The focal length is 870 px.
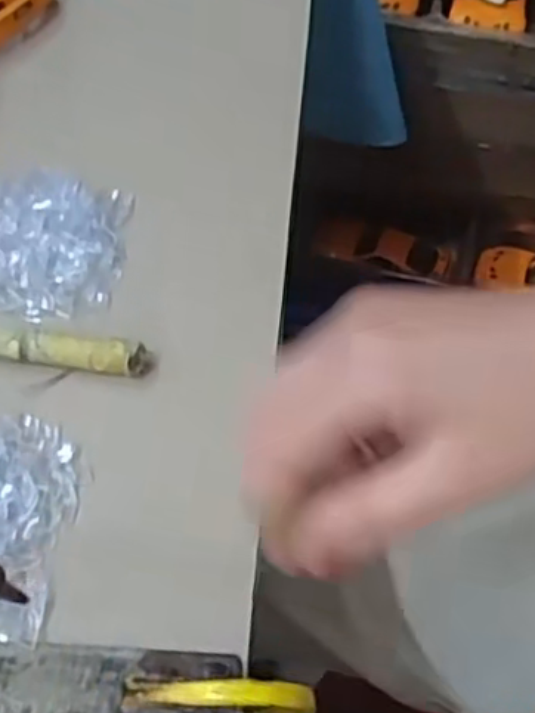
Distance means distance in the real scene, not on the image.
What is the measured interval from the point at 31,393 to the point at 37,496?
0.046 m

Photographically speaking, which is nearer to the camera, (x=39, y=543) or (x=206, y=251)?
(x=39, y=543)

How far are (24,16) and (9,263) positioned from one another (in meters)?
0.146

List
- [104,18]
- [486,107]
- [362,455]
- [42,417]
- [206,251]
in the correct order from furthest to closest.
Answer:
[486,107] > [104,18] > [206,251] > [42,417] > [362,455]

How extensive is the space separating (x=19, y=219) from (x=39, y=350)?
65 mm

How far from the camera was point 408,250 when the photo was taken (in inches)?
30.90

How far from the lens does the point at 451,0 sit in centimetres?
67.2

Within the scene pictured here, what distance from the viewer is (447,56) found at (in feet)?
2.114

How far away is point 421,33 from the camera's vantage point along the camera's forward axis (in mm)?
638

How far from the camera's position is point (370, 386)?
24.9 centimetres

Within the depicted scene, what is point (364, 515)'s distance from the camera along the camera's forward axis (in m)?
0.250

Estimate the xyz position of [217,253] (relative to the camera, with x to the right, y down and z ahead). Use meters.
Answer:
(-0.020, -0.041, 0.366)

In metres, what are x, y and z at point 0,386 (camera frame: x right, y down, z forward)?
(-0.102, 0.012, 0.343)

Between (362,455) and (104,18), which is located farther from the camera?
(104,18)

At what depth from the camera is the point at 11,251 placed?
1.209 feet

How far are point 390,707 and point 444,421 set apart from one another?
0.274m

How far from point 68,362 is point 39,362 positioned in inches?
0.52

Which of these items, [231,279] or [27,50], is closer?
[231,279]

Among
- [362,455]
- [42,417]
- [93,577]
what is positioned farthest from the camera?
[42,417]

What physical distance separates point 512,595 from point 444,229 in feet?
1.569

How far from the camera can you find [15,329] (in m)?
0.354

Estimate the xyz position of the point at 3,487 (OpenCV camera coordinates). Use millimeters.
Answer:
(-92, 47, 309)

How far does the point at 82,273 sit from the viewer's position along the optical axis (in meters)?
0.364
